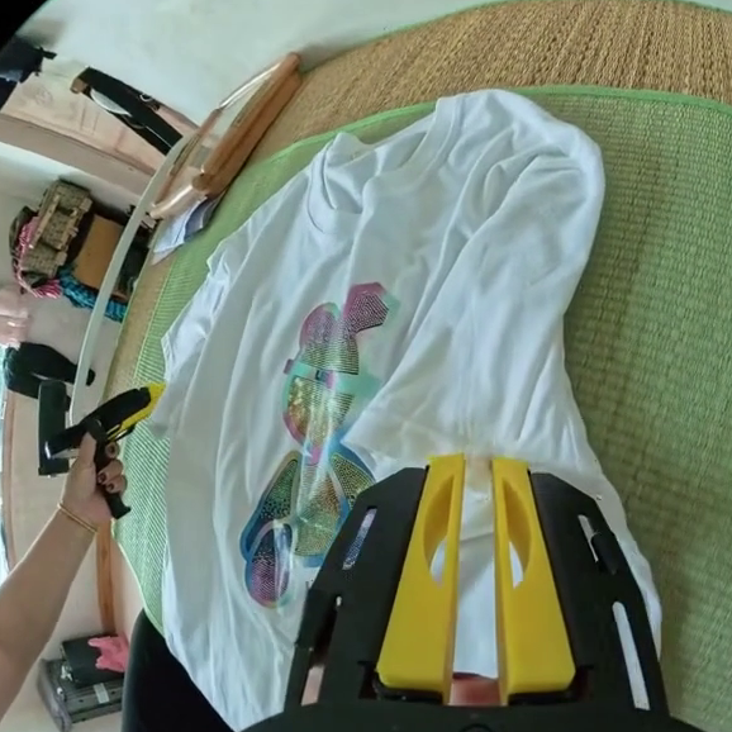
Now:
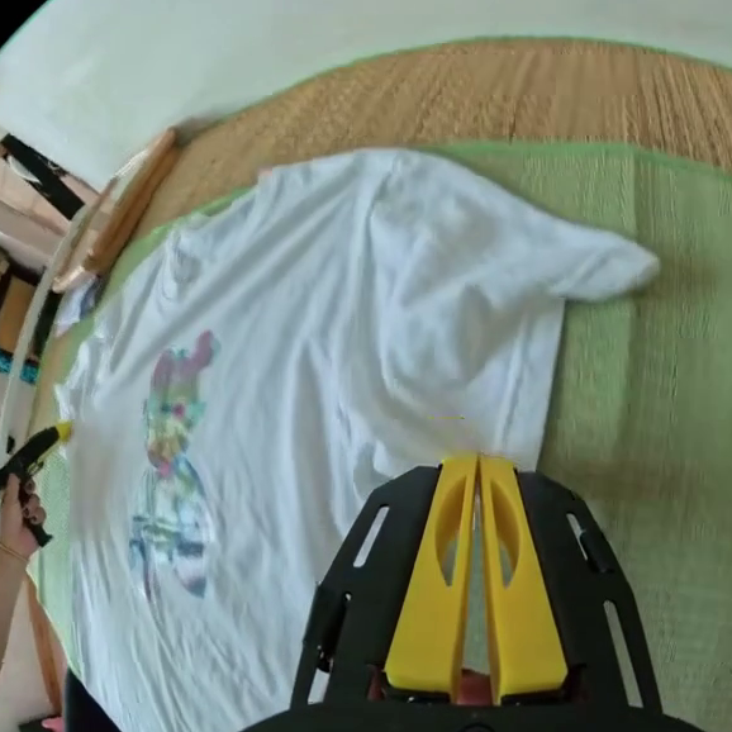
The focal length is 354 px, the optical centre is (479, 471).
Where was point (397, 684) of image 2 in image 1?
on the gripper
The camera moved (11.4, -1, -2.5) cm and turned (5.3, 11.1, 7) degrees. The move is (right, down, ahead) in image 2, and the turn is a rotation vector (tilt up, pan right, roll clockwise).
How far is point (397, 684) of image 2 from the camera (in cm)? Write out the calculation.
In image 1: it moves with the camera, so can't triangulate
Estimated depth ≈ 5.8 cm
